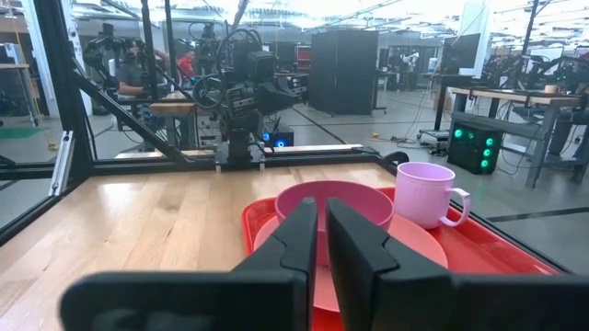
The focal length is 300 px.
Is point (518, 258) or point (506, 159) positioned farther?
point (506, 159)

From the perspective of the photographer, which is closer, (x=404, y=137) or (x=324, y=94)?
(x=404, y=137)

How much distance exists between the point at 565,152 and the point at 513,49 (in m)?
1.344

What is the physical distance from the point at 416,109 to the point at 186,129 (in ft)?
13.891

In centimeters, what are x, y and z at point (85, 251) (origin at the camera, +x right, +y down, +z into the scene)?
(-29.2, 12.3, 41.7)

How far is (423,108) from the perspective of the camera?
511.6 centimetres

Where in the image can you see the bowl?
[345,197]

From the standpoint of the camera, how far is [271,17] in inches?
192.75

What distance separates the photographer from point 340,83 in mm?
5228

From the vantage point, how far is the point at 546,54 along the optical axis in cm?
339.9

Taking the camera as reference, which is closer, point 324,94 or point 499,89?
point 499,89

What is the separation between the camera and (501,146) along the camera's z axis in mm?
3262

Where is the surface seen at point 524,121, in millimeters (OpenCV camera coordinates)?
(2598, -477, 3345)

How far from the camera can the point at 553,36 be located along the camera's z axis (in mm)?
3451

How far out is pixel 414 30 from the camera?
5044 mm

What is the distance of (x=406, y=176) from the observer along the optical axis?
18.28 inches

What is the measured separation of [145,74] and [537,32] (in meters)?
4.281

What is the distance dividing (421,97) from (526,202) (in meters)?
3.099
